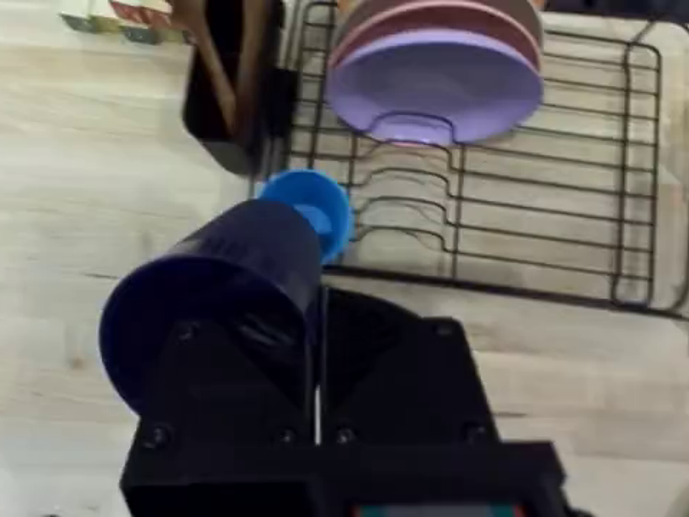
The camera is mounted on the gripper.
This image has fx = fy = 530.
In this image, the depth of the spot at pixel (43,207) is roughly 19 inches.
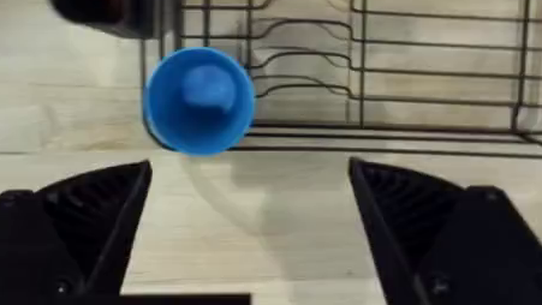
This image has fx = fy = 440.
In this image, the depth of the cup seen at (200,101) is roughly 14 inches.
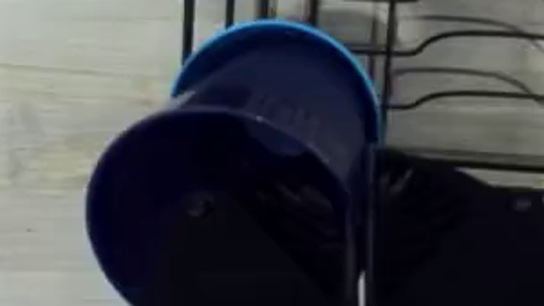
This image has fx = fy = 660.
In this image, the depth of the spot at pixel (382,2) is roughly 13 inches.
